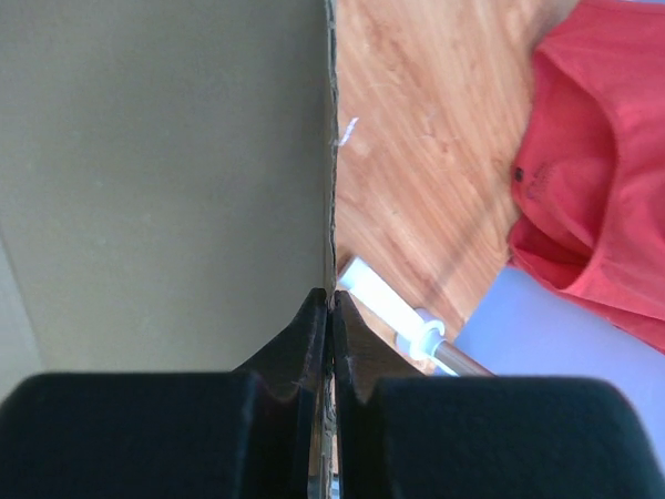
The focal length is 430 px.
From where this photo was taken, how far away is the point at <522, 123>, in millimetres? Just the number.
520

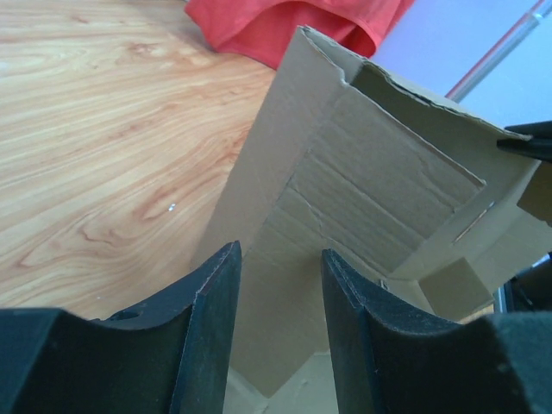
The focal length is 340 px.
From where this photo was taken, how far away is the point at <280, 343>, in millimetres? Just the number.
183

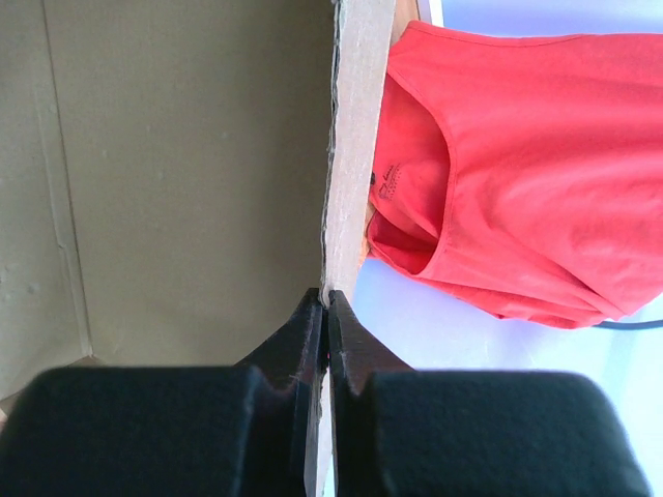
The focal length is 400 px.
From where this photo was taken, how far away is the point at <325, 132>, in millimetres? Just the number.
160

